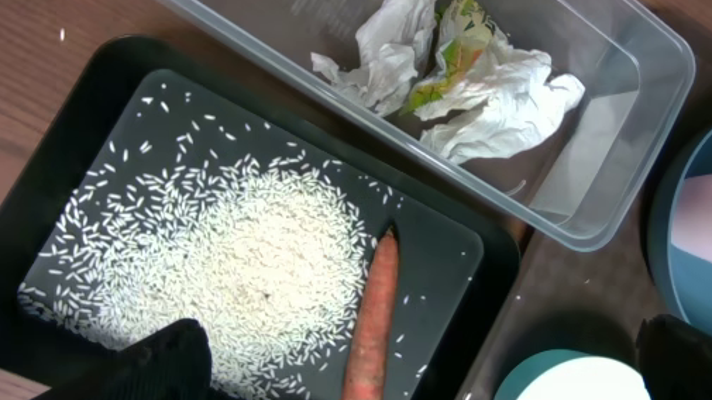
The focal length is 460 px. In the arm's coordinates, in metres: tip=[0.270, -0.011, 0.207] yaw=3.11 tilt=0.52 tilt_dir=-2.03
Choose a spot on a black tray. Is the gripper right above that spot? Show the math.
Black tray: at (17, 342)
Going straight down, the gripper lands at: (342, 233)
Error right in the picture ≈ -0.181 m
Error up in the picture ≈ -0.060 m
Picture right, in the arm's axes = (cos(yaw), sin(yaw)) = (cos(3.11), sin(3.11)) = (-1.000, 0.032)
Picture up, in the arm's axes = (-sin(yaw), cos(yaw)) = (-0.032, -1.000)
Move = error right × picture right + error up × picture up = -0.181 × (-1.000, 0.032) + (-0.060) × (-0.032, -1.000) = (0.183, 0.054) m
New position = tip + move = (0.270, -0.011) + (0.183, 0.054) = (0.453, 0.043) m
Length of the move = √(0.183² + 0.054²) = 0.191 m
Lined up (within 0.02 m)? 0.191 ≥ 0.02, so no
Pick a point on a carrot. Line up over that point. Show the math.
Carrot: at (365, 369)
Going straight down, the gripper lands at: (342, 233)
Error right in the picture ≈ 0.014 m
Error up in the picture ≈ -0.083 m
Picture right, in the arm's axes = (cos(yaw), sin(yaw)) = (cos(3.11), sin(3.11)) = (-1.000, 0.032)
Picture up, in the arm's axes = (-sin(yaw), cos(yaw)) = (-0.032, -1.000)
Move = error right × picture right + error up × picture up = 0.014 × (-1.000, 0.032) + (-0.083) × (-0.032, -1.000) = (-0.011, 0.083) m
New position = tip + move = (0.270, -0.011) + (-0.011, 0.083) = (0.259, 0.072) m
Length of the move = √((-0.011)² + 0.083²) = 0.084 m
Lined up already (within 0.02 m)? 0.084 ≥ 0.02, so no
